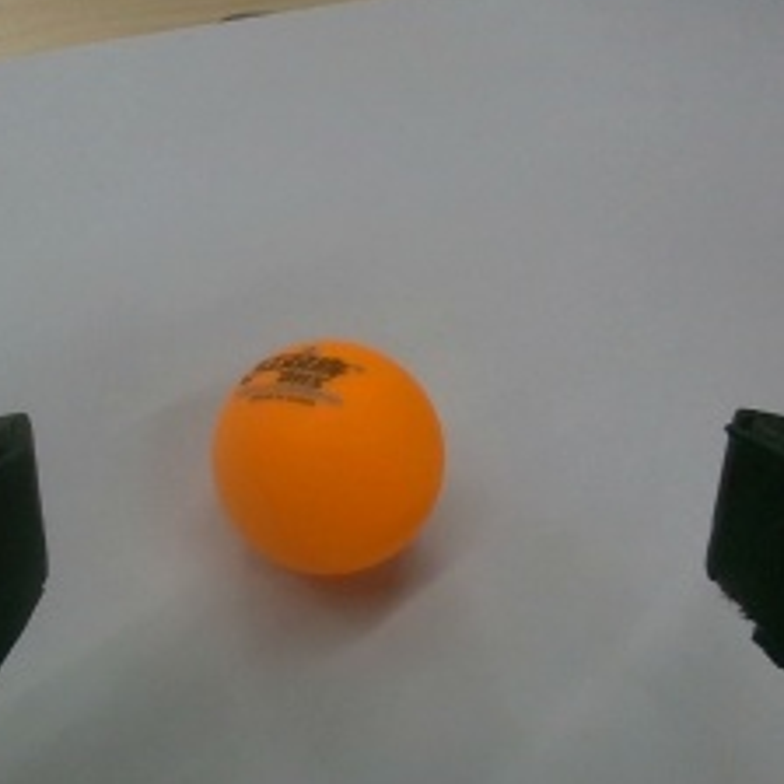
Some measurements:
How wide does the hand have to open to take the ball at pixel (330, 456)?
3.8 cm
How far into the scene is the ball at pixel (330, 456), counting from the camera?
11.6 cm
